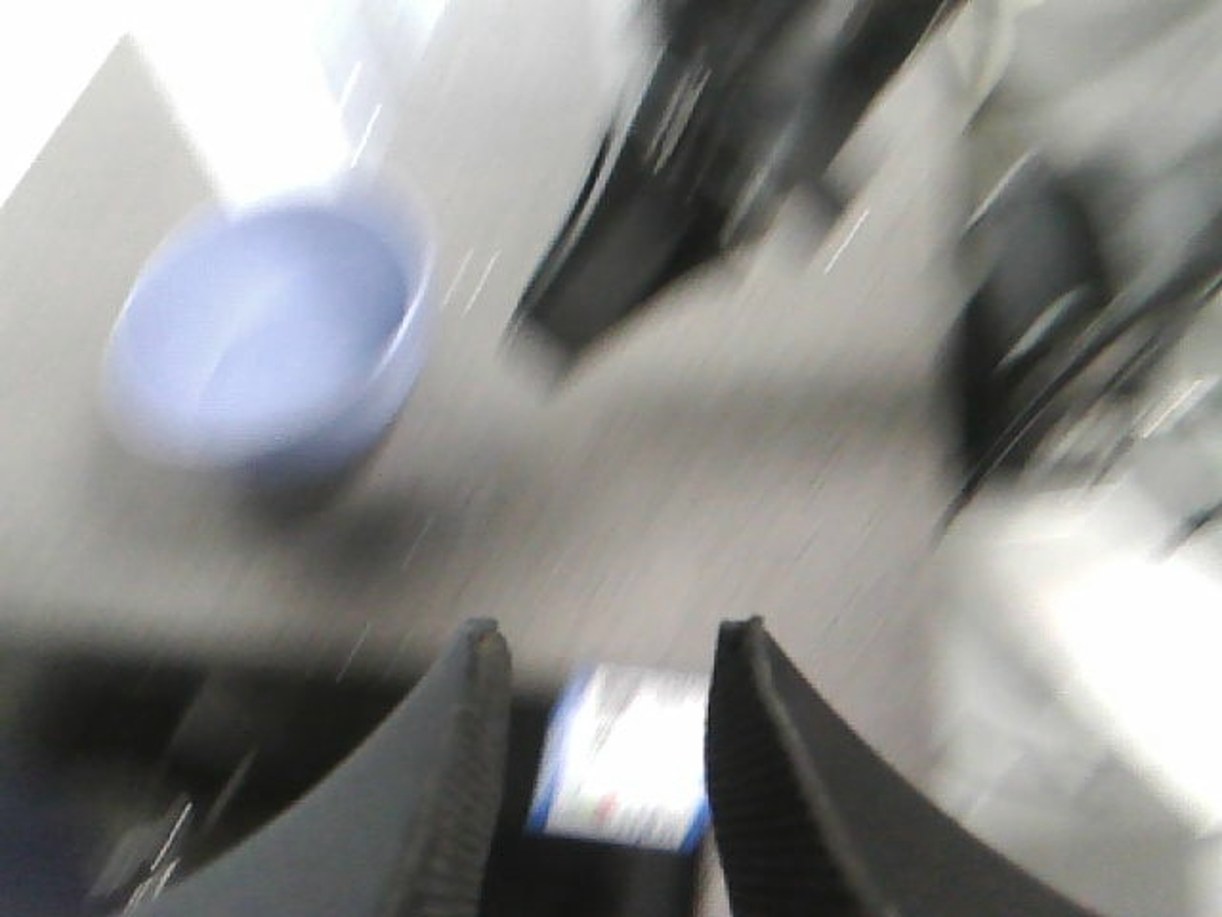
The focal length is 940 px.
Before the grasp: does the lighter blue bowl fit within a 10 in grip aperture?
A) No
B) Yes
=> B) Yes
